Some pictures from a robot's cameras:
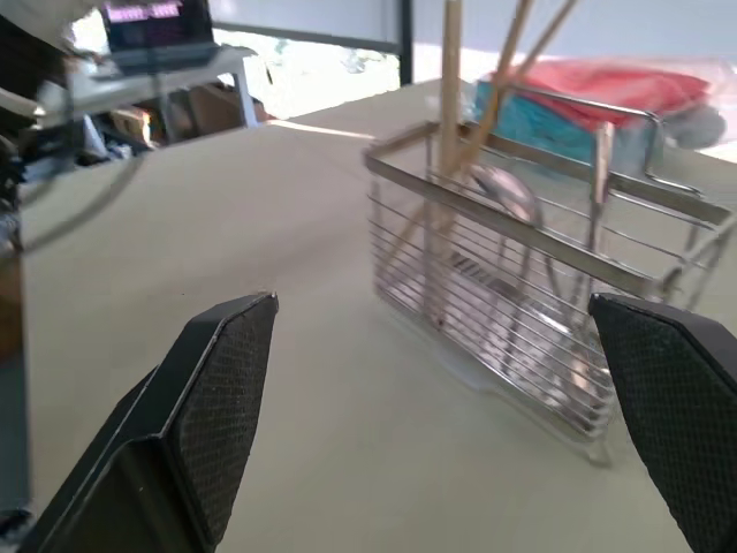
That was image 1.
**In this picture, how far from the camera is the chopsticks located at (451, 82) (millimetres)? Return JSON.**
{"value_mm": 289}

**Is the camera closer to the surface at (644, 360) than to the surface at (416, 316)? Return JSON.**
{"value": true}

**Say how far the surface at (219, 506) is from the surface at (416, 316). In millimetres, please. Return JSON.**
{"value_mm": 320}

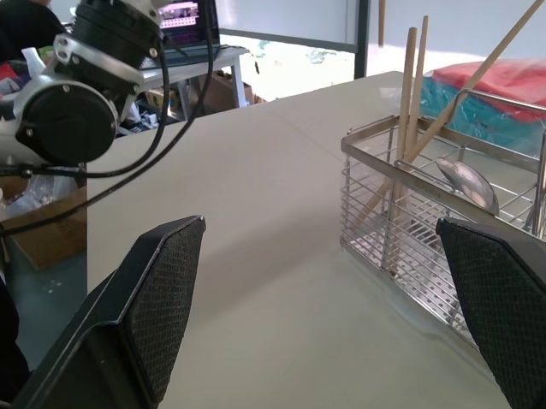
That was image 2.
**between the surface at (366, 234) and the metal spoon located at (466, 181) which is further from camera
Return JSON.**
{"value": "surface at (366, 234)"}

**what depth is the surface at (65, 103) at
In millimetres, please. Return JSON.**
{"value_mm": 243}

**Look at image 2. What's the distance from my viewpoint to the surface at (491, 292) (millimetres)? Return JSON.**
{"value_mm": 75}

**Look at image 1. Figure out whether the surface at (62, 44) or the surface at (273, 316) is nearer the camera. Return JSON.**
{"value": "surface at (273, 316)"}

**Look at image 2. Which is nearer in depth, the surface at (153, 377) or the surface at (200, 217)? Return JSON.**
{"value": "surface at (153, 377)"}

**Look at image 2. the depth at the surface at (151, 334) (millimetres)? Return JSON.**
{"value_mm": 65}

